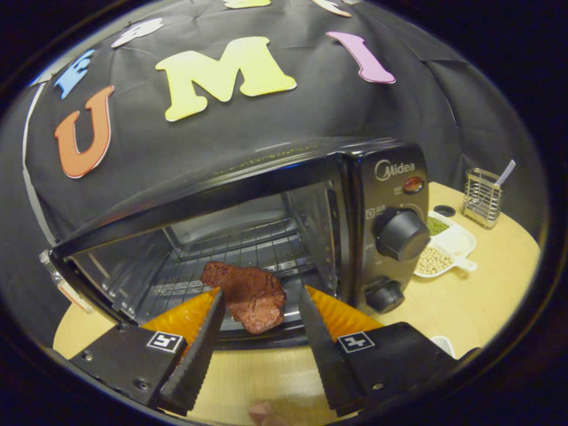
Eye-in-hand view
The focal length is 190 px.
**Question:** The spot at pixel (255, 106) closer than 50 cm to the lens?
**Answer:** yes

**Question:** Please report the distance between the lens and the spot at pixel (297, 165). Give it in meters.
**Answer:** around 0.080 m

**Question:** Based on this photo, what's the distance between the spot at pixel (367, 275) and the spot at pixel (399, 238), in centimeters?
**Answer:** around 3.7 cm

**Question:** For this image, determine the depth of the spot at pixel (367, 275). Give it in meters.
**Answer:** around 0.110 m

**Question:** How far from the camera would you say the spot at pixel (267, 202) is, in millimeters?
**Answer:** around 322 mm

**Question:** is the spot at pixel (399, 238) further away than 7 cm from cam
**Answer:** yes

